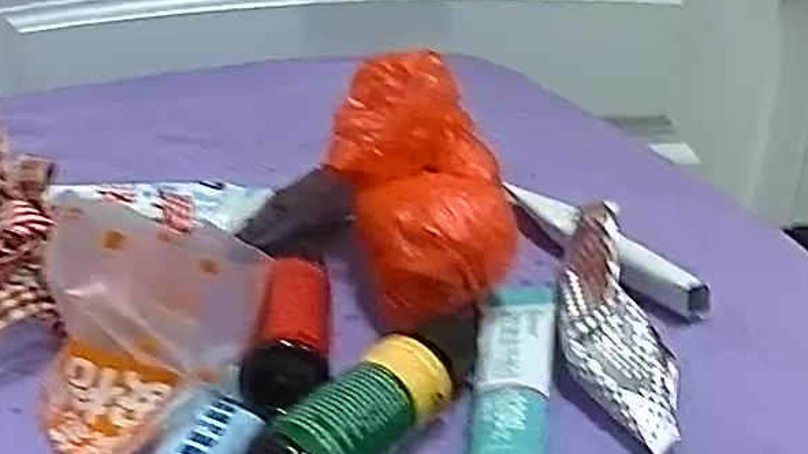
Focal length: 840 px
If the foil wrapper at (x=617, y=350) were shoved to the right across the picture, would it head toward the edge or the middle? the edge
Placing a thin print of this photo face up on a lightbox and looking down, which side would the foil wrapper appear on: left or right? right
